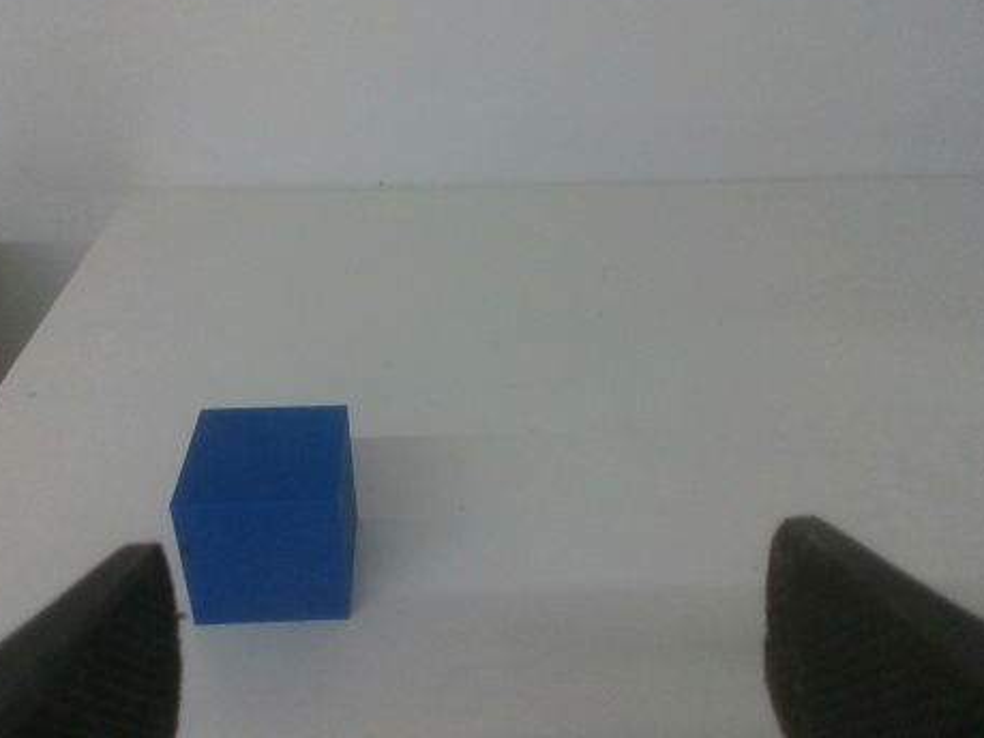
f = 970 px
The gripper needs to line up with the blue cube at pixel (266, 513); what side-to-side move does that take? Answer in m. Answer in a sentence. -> Lining my fingers up with the blue cube at pixel (266, 513) takes a sideways move of 0.060 m left.
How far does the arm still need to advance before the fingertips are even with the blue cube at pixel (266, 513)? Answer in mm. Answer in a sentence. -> Projected onto the approach axis, the distance from the fingertips to the blue cube at pixel (266, 513) comes to 159 mm.
